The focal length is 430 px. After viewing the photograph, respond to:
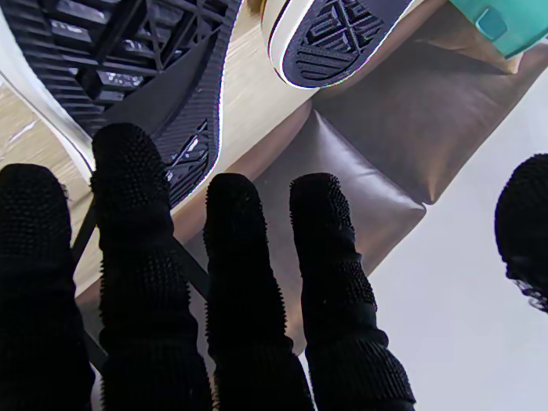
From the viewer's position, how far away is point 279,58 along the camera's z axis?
240 millimetres

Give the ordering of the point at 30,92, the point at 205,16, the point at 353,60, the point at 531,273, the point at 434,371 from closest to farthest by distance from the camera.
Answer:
the point at 531,273 < the point at 30,92 < the point at 205,16 < the point at 353,60 < the point at 434,371

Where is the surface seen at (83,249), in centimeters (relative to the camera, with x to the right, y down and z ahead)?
(-15.6, 3.6, 34.0)

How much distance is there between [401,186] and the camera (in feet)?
1.893

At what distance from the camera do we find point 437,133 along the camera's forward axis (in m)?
0.608

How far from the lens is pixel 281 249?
53.0 centimetres

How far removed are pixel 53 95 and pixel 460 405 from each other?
55.2 centimetres

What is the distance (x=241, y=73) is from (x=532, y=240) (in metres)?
0.291

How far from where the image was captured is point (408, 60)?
63.9 centimetres

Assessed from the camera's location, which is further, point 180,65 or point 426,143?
point 426,143

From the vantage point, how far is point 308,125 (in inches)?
22.98

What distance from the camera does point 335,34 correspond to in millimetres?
237

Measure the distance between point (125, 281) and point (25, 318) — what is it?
0.020 meters

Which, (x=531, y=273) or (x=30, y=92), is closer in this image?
(x=531, y=273)

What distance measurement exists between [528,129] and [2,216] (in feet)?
2.288

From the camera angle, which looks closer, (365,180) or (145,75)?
(145,75)

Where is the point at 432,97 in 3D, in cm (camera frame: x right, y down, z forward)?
(22.3, -15.4, 62.4)

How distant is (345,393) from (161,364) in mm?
49

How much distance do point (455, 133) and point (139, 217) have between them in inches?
23.81

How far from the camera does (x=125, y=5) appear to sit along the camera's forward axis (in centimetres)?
9.7

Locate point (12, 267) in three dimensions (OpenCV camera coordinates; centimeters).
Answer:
(-5.1, 1.2, 7.9)

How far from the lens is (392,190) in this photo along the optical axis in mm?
574

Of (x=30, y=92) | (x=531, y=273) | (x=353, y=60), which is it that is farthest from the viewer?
(x=353, y=60)
